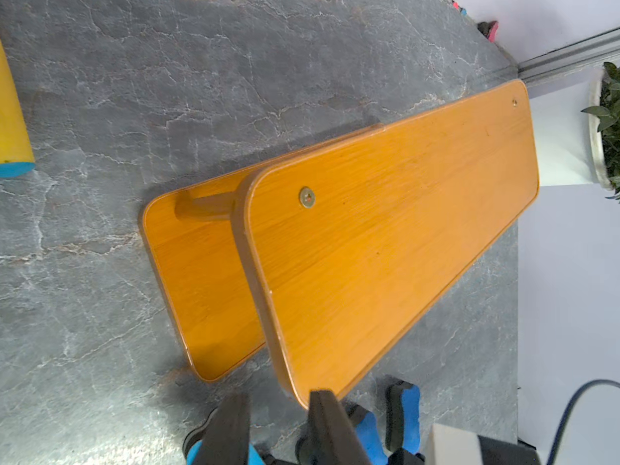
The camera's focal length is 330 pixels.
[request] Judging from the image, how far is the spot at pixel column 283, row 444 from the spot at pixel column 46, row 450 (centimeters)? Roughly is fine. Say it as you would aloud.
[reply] eighteen centimetres
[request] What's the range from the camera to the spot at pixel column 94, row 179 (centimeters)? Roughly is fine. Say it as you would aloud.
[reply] twenty centimetres
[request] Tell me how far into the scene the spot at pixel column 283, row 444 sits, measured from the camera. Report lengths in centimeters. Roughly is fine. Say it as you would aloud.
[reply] thirty centimetres
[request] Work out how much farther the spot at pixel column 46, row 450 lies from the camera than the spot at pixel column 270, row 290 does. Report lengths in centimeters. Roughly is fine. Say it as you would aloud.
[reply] six centimetres
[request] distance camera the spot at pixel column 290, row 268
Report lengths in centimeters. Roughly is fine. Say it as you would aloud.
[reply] thirteen centimetres
